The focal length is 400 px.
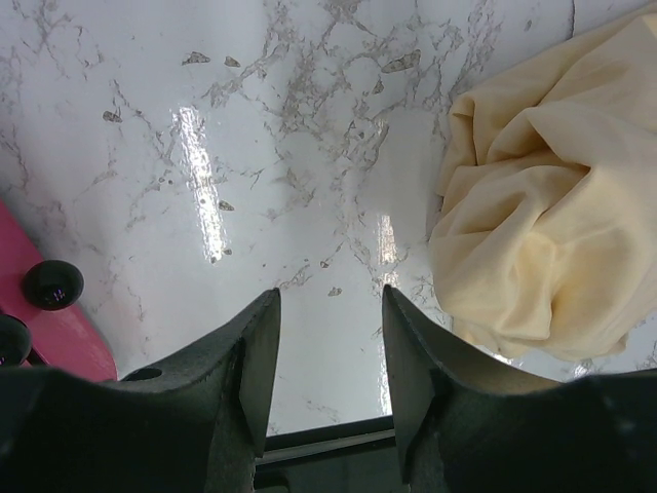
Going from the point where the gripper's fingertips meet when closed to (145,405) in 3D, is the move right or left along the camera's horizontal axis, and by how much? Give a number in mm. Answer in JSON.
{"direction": "left", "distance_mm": 20}

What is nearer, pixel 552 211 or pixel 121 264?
pixel 552 211

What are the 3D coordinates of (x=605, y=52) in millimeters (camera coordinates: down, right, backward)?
(-115, 159, -234)

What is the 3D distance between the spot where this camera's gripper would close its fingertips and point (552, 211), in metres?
0.100

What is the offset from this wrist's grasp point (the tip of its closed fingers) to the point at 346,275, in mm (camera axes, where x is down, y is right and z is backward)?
(3, 11, -159)

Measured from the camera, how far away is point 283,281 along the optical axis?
0.992ft

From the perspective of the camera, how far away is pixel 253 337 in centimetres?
9.9

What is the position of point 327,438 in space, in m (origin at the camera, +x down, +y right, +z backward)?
(0.177, -0.006, -0.374)

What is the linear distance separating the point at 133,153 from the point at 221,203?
61mm

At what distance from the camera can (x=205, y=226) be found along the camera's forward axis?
0.276 m

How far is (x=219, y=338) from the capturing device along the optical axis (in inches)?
3.81

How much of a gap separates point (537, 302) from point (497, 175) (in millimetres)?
72

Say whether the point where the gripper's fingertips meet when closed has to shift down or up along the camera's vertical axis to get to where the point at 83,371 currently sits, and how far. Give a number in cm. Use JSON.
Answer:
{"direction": "down", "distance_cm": 6.2}

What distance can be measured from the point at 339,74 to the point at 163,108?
110 mm

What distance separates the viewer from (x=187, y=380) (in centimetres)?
6.9

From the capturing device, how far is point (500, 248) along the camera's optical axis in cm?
18.3

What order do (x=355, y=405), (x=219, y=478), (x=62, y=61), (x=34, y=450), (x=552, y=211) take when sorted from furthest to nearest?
(x=355, y=405) → (x=62, y=61) → (x=552, y=211) → (x=219, y=478) → (x=34, y=450)

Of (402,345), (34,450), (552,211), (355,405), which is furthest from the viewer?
(355,405)

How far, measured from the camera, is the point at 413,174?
0.936 feet

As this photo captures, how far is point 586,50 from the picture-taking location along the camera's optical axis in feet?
0.827

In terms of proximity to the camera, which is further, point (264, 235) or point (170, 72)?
point (264, 235)

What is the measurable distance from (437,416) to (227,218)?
0.230m

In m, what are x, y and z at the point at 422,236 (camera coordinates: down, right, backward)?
(-0.009, 0.067, -0.305)

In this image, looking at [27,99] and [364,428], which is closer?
[27,99]

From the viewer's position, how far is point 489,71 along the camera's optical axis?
0.266 m

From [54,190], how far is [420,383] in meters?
0.265
